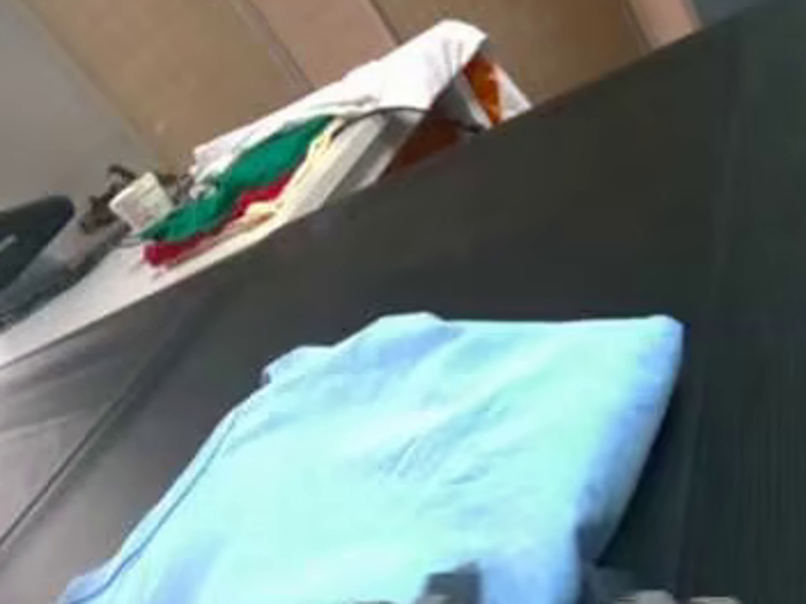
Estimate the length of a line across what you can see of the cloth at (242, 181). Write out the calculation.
Physical size: about 25.3 cm
Edge pixels: (165, 242), (322, 118)
Size in pixels = sqrt((322 - 165)^2 + (242 - 118)^2) = 200 px
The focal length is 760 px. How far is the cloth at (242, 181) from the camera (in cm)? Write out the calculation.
Distance from the camera = focal length * physical size / size in pixels = 760 * 25.3 / 200 = 96.1 cm
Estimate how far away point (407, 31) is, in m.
1.74
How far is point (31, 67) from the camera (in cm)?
269.1
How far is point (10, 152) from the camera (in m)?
2.81
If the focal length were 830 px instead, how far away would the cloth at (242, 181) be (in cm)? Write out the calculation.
Distance from the camera = focal length * physical size / size in pixels = 830 * 25.3 / 200 = 105.0 cm
